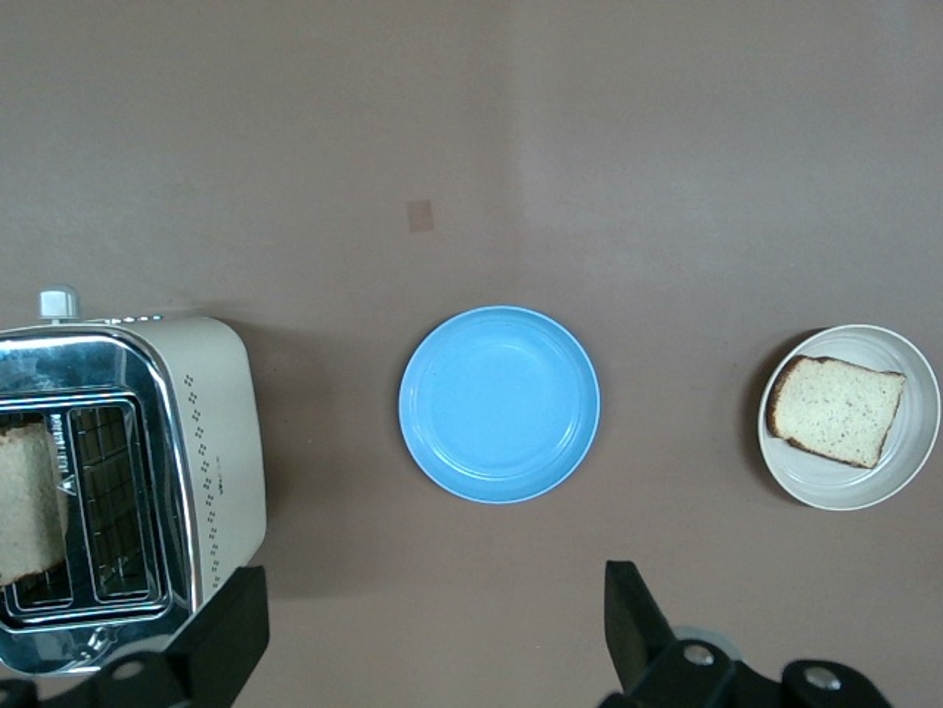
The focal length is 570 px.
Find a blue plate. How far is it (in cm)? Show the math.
Location: (498, 391)
Opposite edges: (400, 404), (598, 404)
Size in the image = 598 − 400 = 198 px
Real size ≈ 19.8 cm
Depth = focal length × real size / size in the image = 570 × 19.8 / 198 = 57.0 cm
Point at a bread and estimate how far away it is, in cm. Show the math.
Location: (833, 406)
Opposite edges: (818, 453), (846, 362)
Size in the image = √((846 − 818)² + (453 − 362)²) = 95 px
Real size ≈ 10.0 cm
Depth = focal length × real size / size in the image = 570 × 10.0 / 95 = 60.0 cm
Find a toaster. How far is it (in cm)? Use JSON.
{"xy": [142, 398], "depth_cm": 38.6}
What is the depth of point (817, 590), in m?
0.64
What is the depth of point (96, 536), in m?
0.40
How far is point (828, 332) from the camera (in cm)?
57.4
